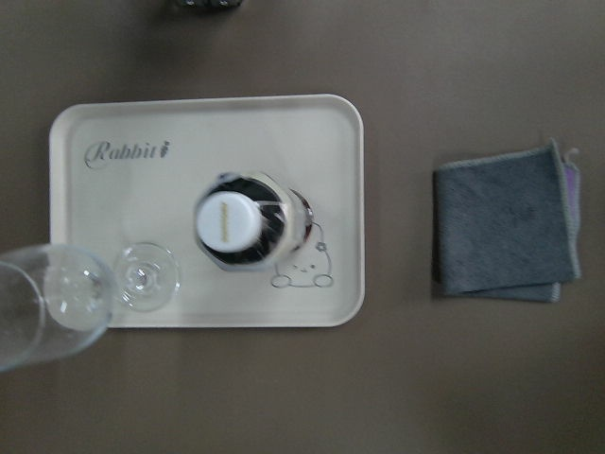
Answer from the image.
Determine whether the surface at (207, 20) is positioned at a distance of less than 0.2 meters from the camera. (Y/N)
N

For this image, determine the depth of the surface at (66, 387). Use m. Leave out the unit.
0.437

